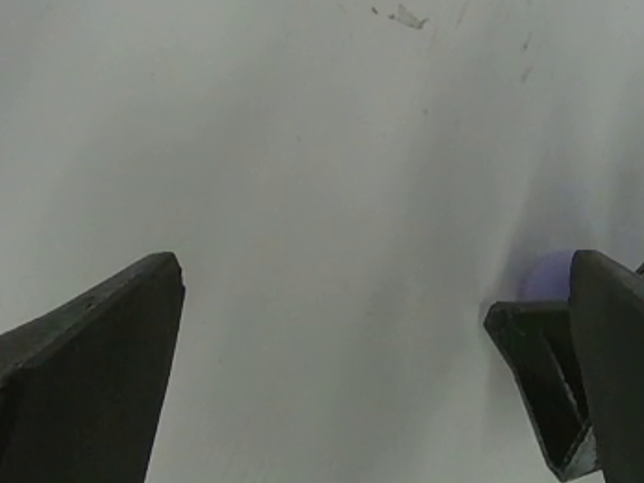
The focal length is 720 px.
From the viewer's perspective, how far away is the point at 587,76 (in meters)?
0.357

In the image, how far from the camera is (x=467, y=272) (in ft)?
1.040

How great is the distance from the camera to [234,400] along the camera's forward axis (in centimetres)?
27.4

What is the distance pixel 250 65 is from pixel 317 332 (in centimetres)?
11.0

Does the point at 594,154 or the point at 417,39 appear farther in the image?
the point at 594,154

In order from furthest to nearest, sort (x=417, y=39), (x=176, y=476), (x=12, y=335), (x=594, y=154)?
(x=594, y=154), (x=417, y=39), (x=176, y=476), (x=12, y=335)

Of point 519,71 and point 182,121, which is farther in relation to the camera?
point 519,71

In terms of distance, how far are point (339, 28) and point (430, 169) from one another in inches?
2.88

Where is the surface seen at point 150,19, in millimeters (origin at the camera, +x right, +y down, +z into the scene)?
(-66, -86, 278)

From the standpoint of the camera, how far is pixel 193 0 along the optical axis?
28.5 centimetres

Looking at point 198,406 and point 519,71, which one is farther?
point 519,71

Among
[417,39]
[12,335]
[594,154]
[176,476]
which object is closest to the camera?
[12,335]

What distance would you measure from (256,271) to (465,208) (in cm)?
10.0

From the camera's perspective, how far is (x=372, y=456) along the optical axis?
0.957 feet

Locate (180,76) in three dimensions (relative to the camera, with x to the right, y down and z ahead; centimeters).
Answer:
(-5.5, -6.4, 28.0)

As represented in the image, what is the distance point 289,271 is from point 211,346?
4.1 centimetres

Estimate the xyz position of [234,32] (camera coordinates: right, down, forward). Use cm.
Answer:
(-3.6, -8.5, 29.0)

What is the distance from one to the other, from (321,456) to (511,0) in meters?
0.230

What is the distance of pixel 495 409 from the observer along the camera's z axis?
1.032ft

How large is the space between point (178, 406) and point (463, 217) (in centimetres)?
14.3

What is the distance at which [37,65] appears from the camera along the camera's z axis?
262 mm

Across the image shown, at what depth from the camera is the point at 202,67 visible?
0.930 feet

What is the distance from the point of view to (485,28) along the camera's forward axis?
13.24 inches
